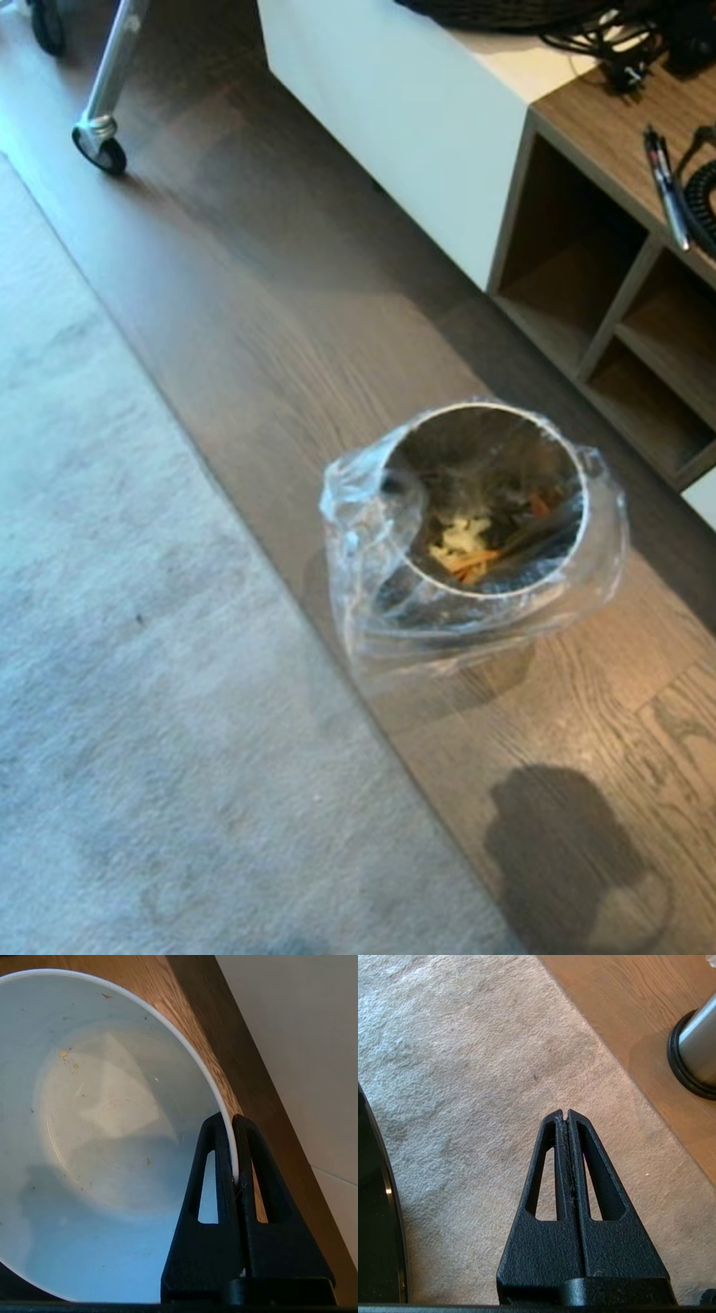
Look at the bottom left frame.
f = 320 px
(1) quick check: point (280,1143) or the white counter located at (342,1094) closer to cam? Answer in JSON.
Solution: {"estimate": "white counter located at (342,1094)"}
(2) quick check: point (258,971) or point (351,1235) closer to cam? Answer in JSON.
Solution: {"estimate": "point (258,971)"}
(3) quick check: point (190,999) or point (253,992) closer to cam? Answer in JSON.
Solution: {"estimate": "point (253,992)"}
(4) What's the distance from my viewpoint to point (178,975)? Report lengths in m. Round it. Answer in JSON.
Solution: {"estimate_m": 0.62}
